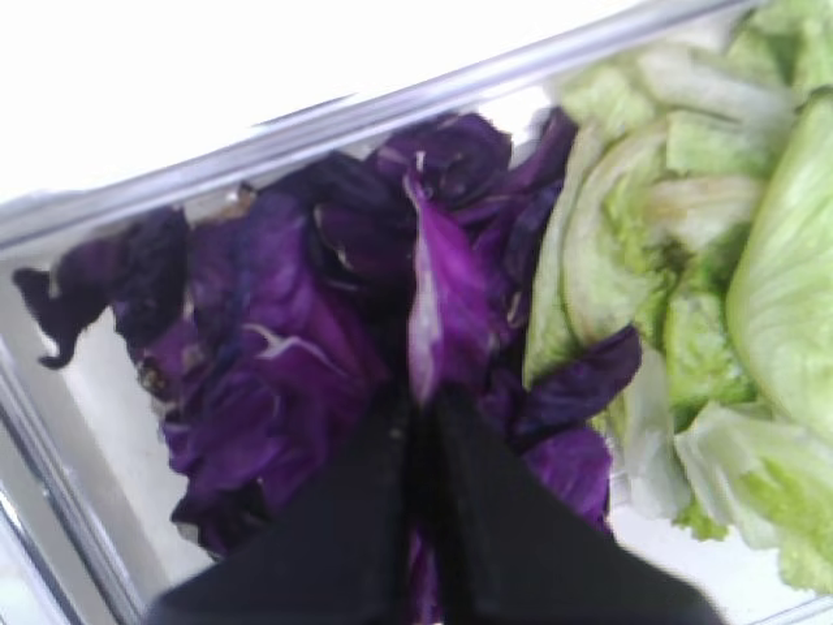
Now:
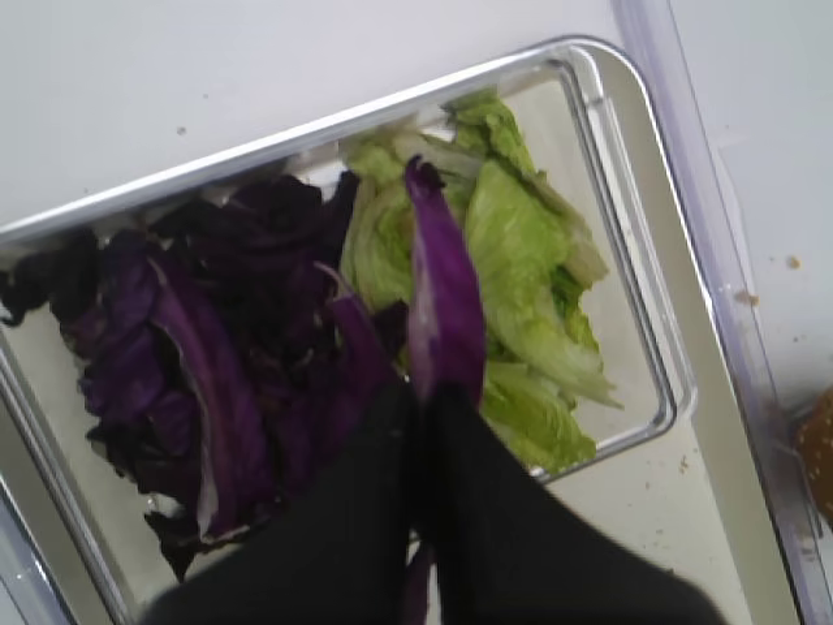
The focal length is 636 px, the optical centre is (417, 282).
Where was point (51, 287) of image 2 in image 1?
[117, 293]
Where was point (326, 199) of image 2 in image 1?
[521, 156]
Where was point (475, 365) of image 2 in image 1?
moved
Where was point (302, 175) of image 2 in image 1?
[486, 119]
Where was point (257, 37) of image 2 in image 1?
out of view
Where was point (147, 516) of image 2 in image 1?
hidden
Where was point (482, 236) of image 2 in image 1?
[789, 236]
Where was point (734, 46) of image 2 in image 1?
out of view
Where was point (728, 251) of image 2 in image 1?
out of view
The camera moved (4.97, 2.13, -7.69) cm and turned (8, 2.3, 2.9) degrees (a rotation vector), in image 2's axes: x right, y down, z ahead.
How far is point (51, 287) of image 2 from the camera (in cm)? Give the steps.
Same point in image 1: (117, 293)
Lens distortion: small
With the camera's turn undone = (117, 293) rotated by (-8, -2.3, -2.9) degrees = (84, 400)
Disparity in y = 400 - 287 = 113 px
Pixels from centre = 400 - 282 = 118 px
Depth = (focal length × move down - pixels from centre × move ahead) / disparity = (636 × 2.13 - 118 × (-7.69)) / 113 = (1354.68 - (-907.42)) / 113 = 2262.1 / 113 = 20.0 cm
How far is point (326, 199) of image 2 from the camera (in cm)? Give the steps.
Same point in image 1: (521, 156)
Lens distortion: small
With the camera's turn undone = (521, 156) rotated by (-8, -2.3, -2.9) degrees = (489, 242)
Disparity in x = 489 - 326 = 163 px
Pixels from centre = 489 - 417 = 72 px
Depth = (focal length × move right - pixels from centre × move ahead) / disparity = (636 × 4.97 - 72 × (-7.69)) / 163 = (3160.92 - (-553.68)) / 163 = 3714.6 / 163 = 22.8 cm
